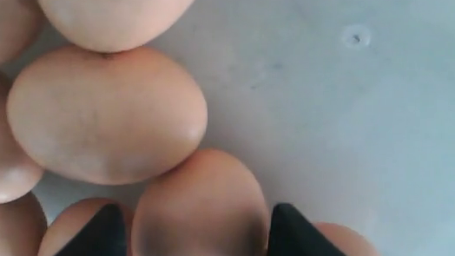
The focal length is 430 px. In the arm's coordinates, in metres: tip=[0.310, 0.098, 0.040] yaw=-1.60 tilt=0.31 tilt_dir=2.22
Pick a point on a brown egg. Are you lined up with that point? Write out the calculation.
Brown egg: pixel (112, 118)
Where the gripper would land: (194, 235)
Gap right in the picture ≈ -0.022 m
Gap up in the picture ≈ 0.035 m
Picture right, in the arm's axes = (cos(yaw), sin(yaw)) = (cos(-1.60), sin(-1.60)) = (-0.029, -1.000)
Picture up, in the arm's axes = (-sin(yaw), cos(yaw)) = (1.000, -0.029)
Move = gap right · picture right + gap up · picture up = -0.022 · (-0.029, -1.000) + 0.035 · (1.000, -0.029) = (0.036, 0.021) m
Target = tip + move = (0.310, 0.098) + (0.036, 0.021) = (0.346, 0.119) m
Distance to move = √(0.036² + 0.021²) = 0.042 m
Lined up (within 0.02 m)? 0.042 ≥ 0.02, so no
